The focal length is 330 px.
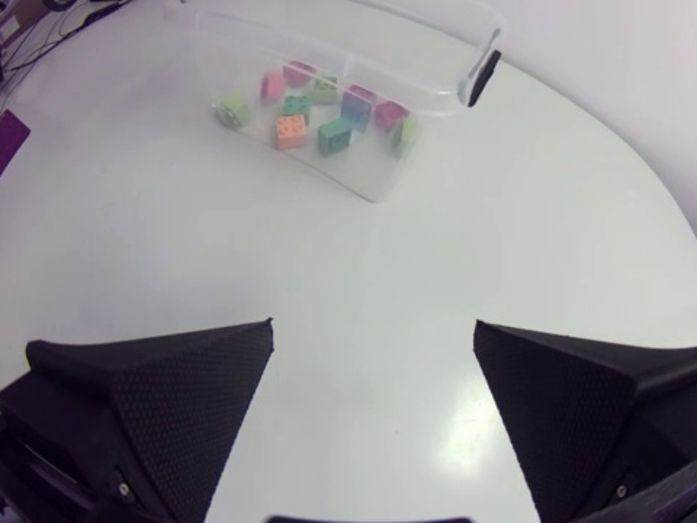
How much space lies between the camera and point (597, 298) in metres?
0.320

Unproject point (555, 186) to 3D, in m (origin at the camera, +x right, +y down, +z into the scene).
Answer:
(0.277, -0.099, 0.374)

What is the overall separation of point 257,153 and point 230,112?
0.059 meters

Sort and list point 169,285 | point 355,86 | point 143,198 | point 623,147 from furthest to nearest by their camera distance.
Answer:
point 623,147 > point 143,198 > point 169,285 > point 355,86

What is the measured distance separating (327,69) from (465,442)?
32.3cm

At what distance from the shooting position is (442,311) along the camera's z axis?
0.998ft

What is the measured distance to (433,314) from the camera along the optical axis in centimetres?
30.2

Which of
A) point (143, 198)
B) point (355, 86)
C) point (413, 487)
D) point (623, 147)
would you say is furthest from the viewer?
point (623, 147)

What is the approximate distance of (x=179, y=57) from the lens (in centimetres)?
41.4

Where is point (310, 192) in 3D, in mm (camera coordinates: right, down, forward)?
(-41, -72, 339)

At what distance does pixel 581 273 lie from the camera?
330 millimetres

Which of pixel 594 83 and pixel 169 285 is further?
pixel 594 83

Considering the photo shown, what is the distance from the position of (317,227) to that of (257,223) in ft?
0.199

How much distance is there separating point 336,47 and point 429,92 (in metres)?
0.065

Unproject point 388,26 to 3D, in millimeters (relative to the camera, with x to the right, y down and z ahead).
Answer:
(39, -258, 296)

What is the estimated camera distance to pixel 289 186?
0.340 meters

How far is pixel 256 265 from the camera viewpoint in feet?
1.005

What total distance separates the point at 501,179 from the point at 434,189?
0.096 meters

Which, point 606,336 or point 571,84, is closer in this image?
point 606,336

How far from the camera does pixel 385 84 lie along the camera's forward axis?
0.573 ft

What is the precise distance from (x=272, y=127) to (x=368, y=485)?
1.161 feet

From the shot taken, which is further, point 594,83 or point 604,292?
point 594,83

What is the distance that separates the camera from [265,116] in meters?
0.301
